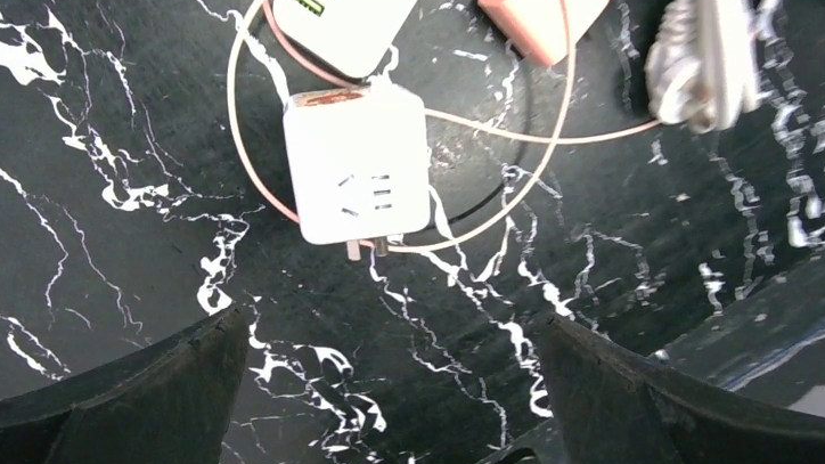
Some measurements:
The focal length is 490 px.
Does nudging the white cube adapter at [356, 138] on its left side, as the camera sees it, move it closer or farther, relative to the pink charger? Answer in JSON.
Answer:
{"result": "closer"}
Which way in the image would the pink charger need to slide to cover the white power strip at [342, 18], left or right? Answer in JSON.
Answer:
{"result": "left"}
